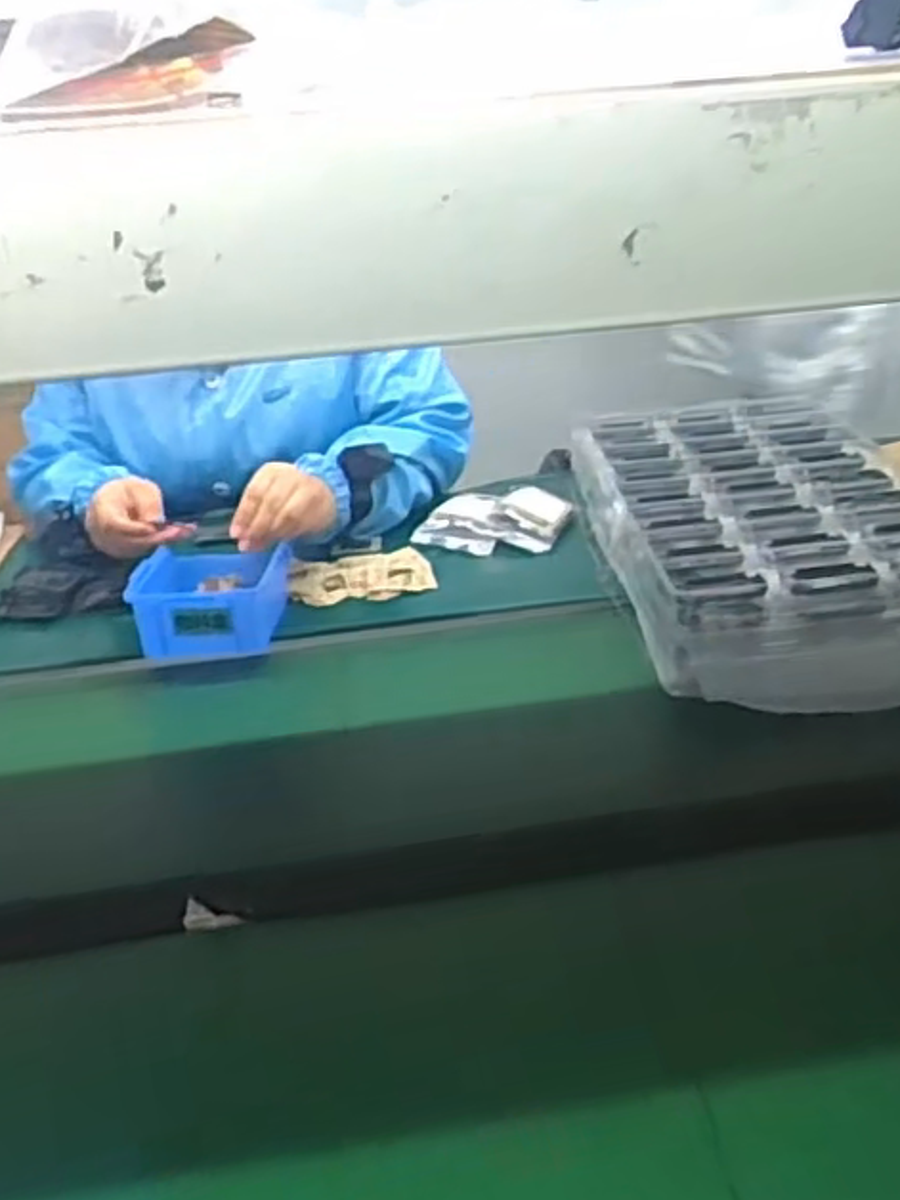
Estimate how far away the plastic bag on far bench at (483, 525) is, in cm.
118.4
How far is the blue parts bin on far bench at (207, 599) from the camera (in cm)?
99.9
